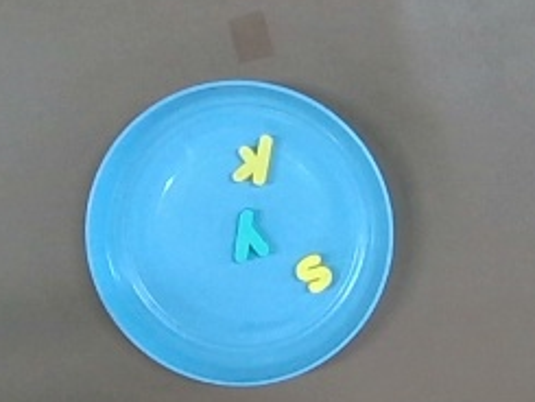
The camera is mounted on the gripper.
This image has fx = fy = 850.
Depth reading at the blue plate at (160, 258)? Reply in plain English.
In camera coordinates, the blue plate at (160, 258) has a depth of 56.4 cm.

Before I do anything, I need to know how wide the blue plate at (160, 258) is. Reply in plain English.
Side to side, the width of the blue plate at (160, 258) is about 19.9 cm.

